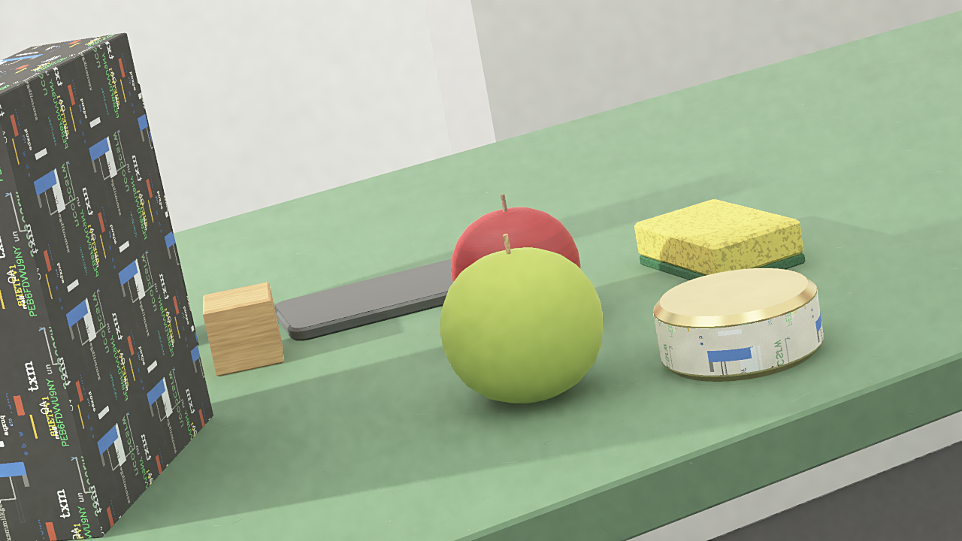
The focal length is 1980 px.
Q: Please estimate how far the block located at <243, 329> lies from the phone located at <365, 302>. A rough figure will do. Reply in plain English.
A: Roughly 101 mm in a straight line.
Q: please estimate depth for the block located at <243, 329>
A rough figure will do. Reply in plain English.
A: Close to 1156 mm.
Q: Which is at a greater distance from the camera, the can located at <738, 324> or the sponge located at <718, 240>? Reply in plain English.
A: The sponge is further away.
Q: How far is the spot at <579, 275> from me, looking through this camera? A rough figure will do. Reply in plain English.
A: 1005 mm from the camera.
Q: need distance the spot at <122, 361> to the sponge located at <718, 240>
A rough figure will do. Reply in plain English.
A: Just about 362 mm.
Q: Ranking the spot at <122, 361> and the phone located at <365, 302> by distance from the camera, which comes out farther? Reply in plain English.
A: The phone located at <365, 302> lies farther out.
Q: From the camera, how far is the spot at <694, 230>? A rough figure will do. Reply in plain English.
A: The depth is 1183 mm.
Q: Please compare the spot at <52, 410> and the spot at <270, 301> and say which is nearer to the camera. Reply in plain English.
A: Closer: the spot at <52, 410>
